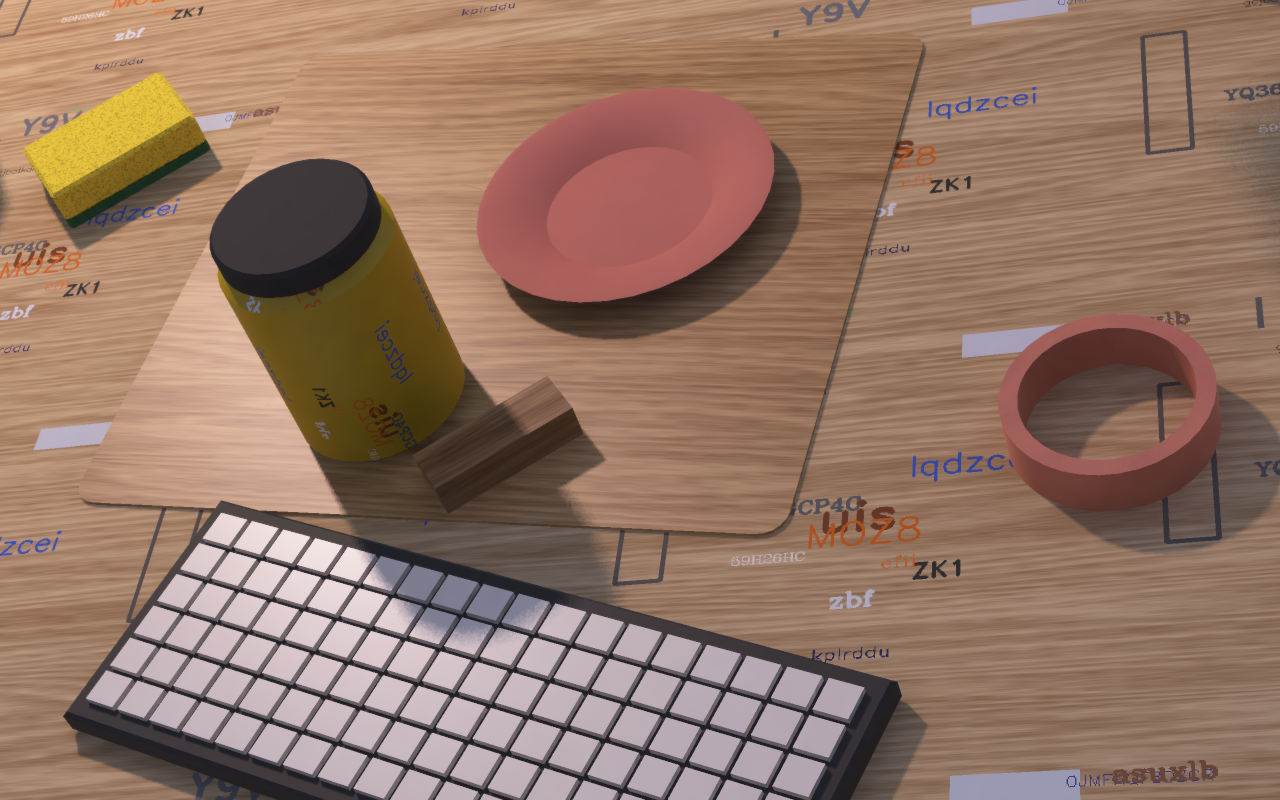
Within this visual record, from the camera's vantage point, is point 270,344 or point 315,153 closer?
point 270,344

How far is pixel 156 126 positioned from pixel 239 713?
1.399 ft

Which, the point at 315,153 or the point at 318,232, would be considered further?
the point at 315,153

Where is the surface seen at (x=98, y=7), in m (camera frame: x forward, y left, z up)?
(1.456, 0.342, 0.248)

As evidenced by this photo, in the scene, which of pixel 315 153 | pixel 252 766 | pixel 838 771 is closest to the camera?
pixel 838 771

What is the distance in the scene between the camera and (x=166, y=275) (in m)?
1.254

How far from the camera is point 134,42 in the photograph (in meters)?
1.418

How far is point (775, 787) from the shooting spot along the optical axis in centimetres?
90.6

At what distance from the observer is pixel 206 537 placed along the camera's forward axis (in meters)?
1.084

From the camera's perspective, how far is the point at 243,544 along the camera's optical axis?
1075mm

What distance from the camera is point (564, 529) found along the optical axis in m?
1.050

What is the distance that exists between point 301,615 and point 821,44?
0.429 m

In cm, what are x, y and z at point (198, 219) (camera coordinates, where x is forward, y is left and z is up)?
(128.0, 24.5, 10.0)

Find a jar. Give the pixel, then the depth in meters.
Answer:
[337,309], 1.034 meters

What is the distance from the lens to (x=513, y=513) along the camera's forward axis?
1063 mm

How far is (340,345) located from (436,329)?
0.060 meters

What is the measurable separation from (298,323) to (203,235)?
0.836 feet

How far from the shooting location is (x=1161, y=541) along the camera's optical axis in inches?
37.67
